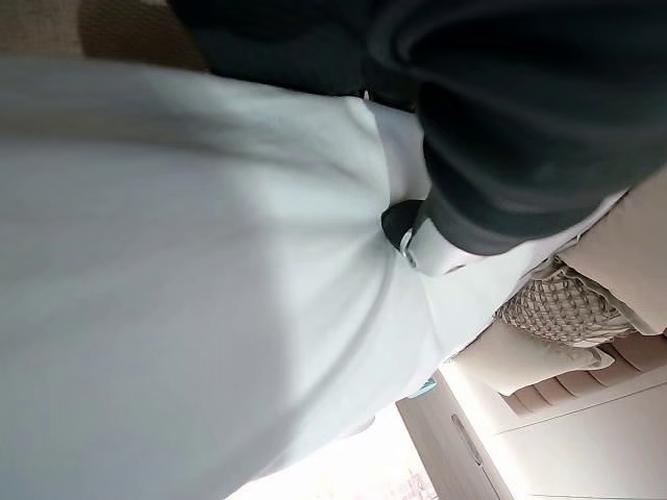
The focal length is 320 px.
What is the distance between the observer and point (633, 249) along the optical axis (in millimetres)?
628

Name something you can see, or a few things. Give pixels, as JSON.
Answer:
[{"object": "cabinet", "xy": [469, 449]}, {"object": "woven cushion", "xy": [553, 306]}, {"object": "duvet", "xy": [189, 292]}]

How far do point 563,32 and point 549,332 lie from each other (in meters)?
0.973

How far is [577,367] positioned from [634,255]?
18.95 inches

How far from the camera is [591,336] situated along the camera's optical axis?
852mm

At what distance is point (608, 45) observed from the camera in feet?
0.297

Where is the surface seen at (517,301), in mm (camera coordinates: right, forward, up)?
(468, 867, -87)

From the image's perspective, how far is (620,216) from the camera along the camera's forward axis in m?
0.613

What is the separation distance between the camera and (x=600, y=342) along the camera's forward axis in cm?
87.3

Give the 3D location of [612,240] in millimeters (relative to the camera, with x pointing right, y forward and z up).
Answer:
(538, 649, 57)

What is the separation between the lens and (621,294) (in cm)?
72.0

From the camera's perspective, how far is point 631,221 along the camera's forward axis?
0.604 metres

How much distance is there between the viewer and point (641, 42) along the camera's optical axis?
8.7 cm
